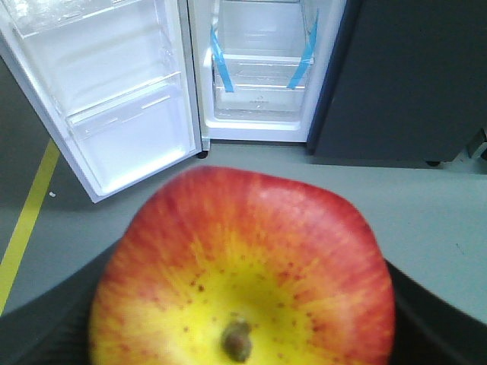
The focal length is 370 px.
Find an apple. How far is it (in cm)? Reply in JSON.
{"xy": [243, 274], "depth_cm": 8.3}
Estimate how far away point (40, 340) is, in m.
0.071
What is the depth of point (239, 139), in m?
1.326
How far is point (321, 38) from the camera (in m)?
1.006
